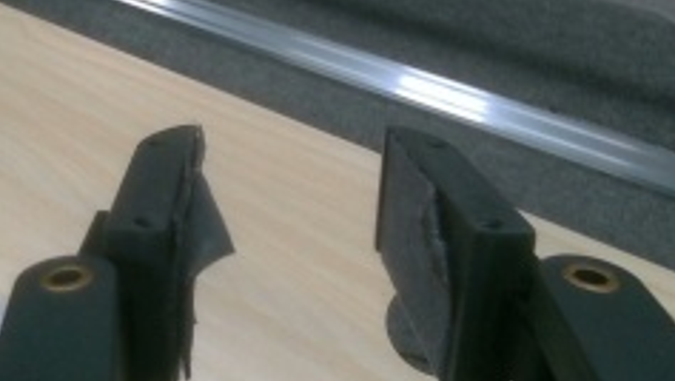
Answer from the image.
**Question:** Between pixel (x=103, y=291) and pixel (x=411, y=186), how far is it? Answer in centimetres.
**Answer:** 4.7 cm

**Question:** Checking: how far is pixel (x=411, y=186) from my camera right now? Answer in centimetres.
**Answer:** 9.2 cm

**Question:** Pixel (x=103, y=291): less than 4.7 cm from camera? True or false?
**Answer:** False

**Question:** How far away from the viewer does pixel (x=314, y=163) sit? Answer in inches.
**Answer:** 14.7 in

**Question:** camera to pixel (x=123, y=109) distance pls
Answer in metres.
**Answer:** 0.385 m

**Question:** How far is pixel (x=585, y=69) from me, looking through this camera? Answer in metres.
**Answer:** 1.271 m

